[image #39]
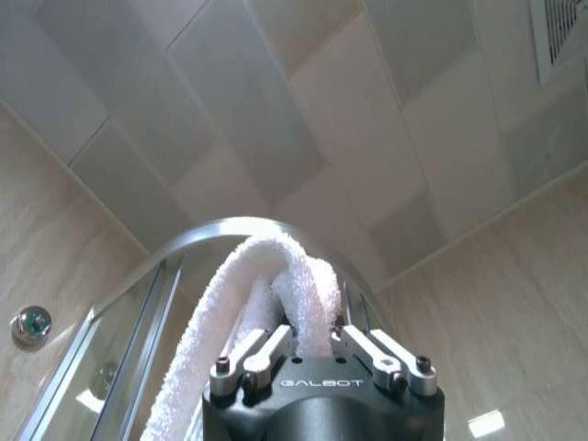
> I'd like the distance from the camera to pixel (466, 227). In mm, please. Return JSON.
{"answer_mm": 1307}
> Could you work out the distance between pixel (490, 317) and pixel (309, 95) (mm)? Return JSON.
{"answer_mm": 896}
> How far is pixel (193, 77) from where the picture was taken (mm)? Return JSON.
{"answer_mm": 1053}
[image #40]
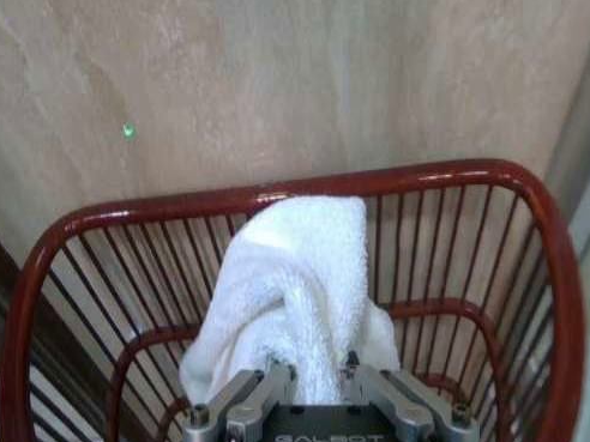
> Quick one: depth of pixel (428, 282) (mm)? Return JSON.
{"answer_mm": 318}
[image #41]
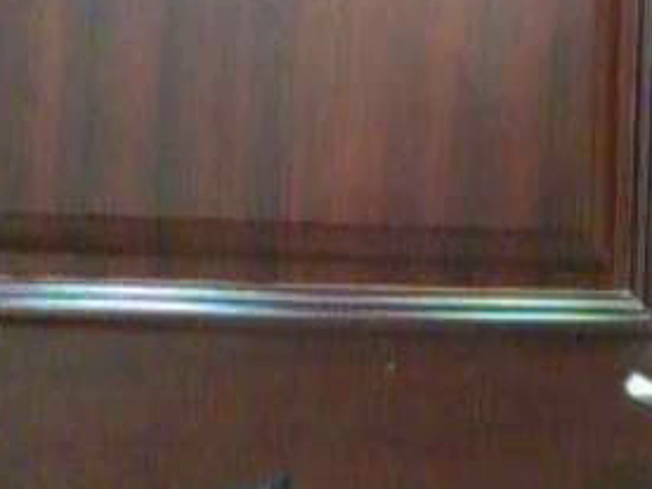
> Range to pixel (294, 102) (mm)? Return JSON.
{"answer_mm": 452}
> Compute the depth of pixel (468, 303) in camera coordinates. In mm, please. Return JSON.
{"answer_mm": 445}
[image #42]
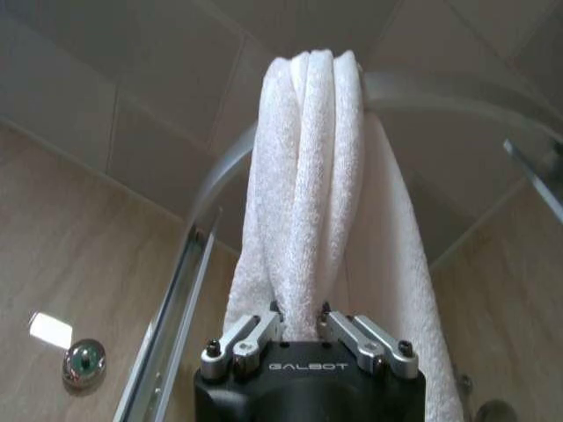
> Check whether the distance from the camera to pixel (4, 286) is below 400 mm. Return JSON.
{"answer": false}
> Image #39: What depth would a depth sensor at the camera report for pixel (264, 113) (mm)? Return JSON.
{"answer_mm": 1106}
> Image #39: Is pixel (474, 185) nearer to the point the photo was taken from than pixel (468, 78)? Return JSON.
{"answer": false}
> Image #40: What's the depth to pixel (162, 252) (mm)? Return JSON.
{"answer_mm": 315}
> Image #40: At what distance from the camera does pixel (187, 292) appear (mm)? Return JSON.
{"answer_mm": 343}
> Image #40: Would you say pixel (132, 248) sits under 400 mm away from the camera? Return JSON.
{"answer": true}
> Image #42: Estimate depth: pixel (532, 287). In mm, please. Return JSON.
{"answer_mm": 774}
